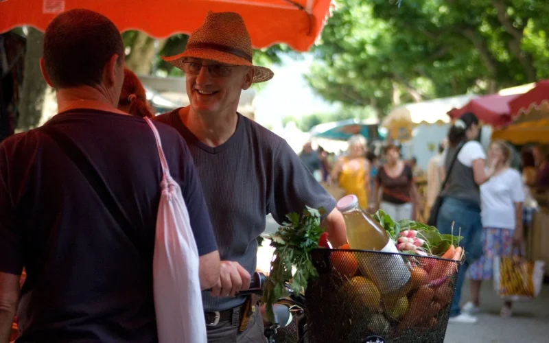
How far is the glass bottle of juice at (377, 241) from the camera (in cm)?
267.8
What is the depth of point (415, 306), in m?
2.457
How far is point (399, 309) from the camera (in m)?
2.441
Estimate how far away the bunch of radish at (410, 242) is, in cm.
278.1
